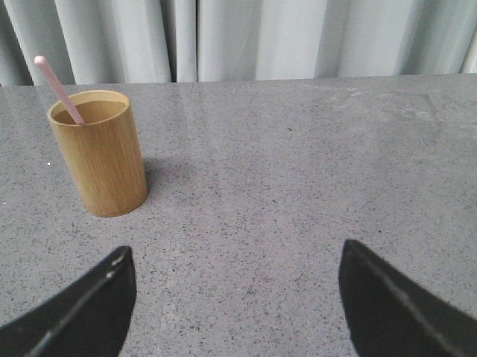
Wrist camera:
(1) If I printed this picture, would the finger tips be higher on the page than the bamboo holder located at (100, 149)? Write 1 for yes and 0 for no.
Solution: 0.
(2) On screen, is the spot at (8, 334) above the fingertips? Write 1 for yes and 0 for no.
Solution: 0.
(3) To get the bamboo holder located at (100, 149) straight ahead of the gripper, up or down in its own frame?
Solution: Down.
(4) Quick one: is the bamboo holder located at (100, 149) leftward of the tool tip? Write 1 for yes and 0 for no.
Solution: 1
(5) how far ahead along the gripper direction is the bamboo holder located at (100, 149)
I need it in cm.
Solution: Approximately 26.4 cm.
